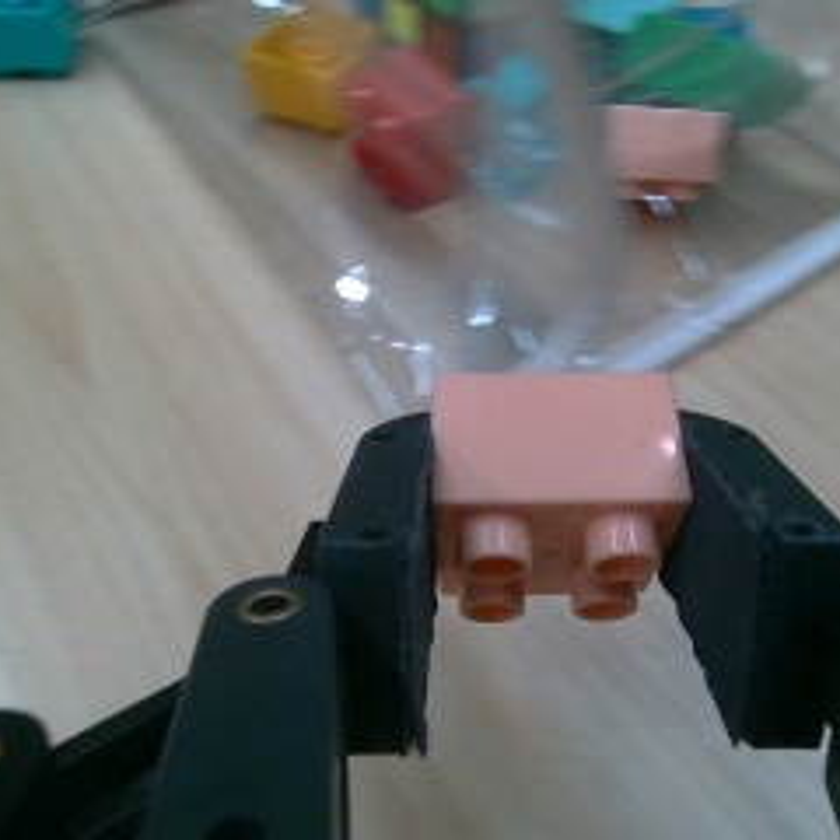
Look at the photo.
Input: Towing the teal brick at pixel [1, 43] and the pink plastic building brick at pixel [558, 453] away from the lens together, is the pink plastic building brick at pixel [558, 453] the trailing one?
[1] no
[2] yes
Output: [2] yes
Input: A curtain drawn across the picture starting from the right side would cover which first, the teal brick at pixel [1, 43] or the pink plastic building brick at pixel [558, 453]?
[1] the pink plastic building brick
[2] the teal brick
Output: [1] the pink plastic building brick
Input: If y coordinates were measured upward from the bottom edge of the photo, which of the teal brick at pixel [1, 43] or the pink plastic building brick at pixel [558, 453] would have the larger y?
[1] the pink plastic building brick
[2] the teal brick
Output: [2] the teal brick
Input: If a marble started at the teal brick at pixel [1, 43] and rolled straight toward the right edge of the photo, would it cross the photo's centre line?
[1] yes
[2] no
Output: [1] yes
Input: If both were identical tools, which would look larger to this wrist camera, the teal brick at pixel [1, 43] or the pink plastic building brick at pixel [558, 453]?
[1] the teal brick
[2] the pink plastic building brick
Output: [2] the pink plastic building brick
